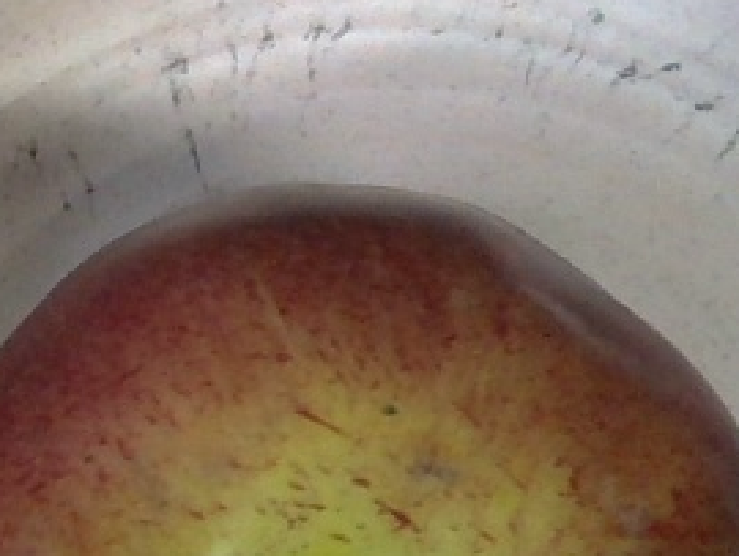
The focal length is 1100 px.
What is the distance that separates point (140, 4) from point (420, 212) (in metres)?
0.074

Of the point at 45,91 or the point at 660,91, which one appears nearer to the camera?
the point at 45,91

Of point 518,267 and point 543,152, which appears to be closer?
point 518,267

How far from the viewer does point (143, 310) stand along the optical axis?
77mm

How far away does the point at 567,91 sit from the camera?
0.167m

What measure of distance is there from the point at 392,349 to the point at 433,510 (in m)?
0.011

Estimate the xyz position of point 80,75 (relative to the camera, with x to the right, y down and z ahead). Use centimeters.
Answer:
(-3.9, -2.7, 14.3)

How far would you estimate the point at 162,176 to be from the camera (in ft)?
0.486

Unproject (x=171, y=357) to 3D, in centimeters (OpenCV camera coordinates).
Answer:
(-1.4, 0.5, 7.4)

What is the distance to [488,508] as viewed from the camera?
0.072 metres

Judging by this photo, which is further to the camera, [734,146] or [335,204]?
[734,146]

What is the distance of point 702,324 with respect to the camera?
162 millimetres

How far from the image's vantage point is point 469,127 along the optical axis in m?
0.163

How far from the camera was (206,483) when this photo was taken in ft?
0.231

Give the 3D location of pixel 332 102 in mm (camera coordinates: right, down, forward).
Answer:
(-6, -25, 158)

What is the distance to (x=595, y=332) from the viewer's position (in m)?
0.083

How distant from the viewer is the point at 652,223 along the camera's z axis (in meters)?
0.165

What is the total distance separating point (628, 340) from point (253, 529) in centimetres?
3.3

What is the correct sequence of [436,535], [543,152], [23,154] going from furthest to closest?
[543,152]
[23,154]
[436,535]

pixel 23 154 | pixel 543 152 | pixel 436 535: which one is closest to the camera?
pixel 436 535

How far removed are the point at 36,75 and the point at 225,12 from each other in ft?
0.094

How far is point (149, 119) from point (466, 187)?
47mm
